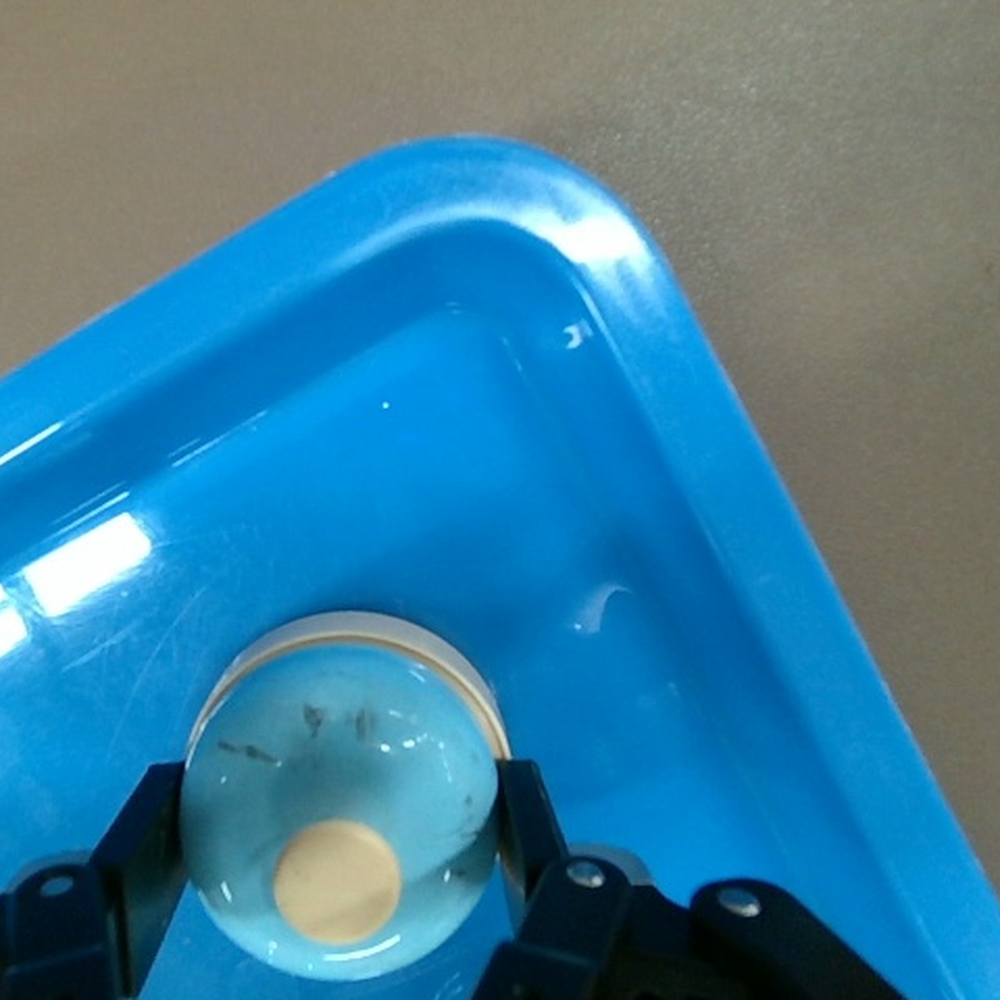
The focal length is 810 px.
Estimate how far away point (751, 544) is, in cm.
13.0
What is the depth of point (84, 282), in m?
0.160
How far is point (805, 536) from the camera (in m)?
0.130
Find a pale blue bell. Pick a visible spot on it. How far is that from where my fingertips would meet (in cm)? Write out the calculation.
Where the fingertips would meet: at (341, 796), depth ≈ 16.4 cm
Pale blue bell: at (340, 773), depth ≈ 13.0 cm
Forward = object depth − fingertip depth = 13.0 − 16.4 = -3.4 cm
Right of the fingertips ≈ 0.2 cm
Down from the fingertips ≈ -1.6 cm
Total distance = √(forward² + right² + down²) = √((-3.4)² + 0.2² + (-1.6)²) = 3.8 cm
